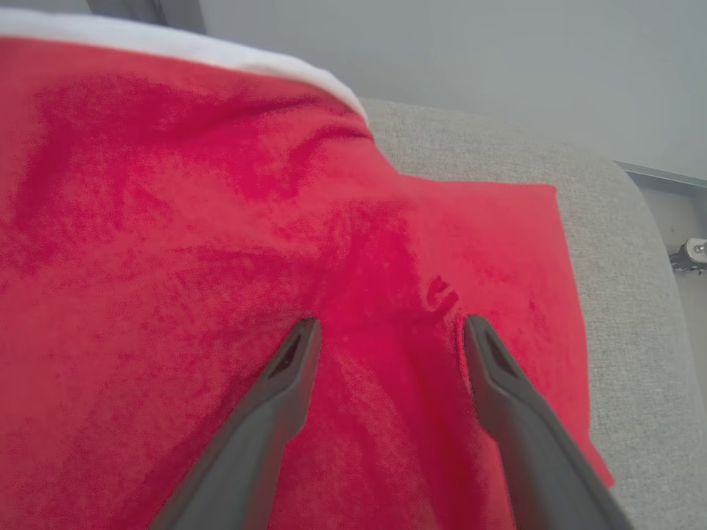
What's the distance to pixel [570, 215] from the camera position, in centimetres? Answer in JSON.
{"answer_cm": 22}
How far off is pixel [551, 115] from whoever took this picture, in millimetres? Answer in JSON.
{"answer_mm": 541}
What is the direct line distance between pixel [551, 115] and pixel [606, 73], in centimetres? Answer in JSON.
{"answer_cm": 9}
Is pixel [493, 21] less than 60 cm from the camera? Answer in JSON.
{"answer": true}
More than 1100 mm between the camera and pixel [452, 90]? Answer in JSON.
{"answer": false}
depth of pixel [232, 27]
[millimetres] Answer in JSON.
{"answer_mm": 445}
